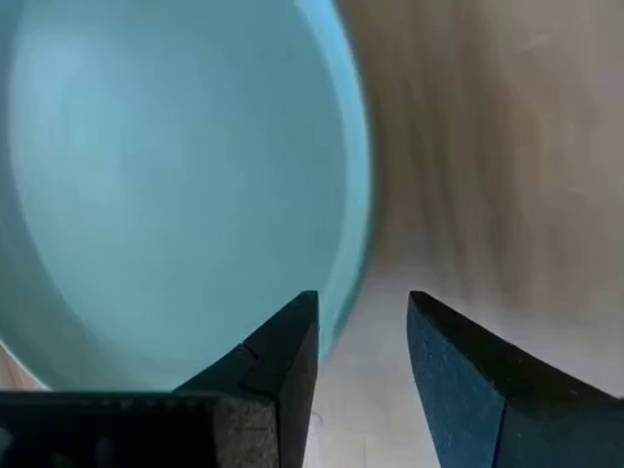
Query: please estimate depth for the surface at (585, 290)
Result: about 0.105 m
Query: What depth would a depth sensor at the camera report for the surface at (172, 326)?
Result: about 0.166 m
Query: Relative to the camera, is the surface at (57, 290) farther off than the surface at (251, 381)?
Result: yep
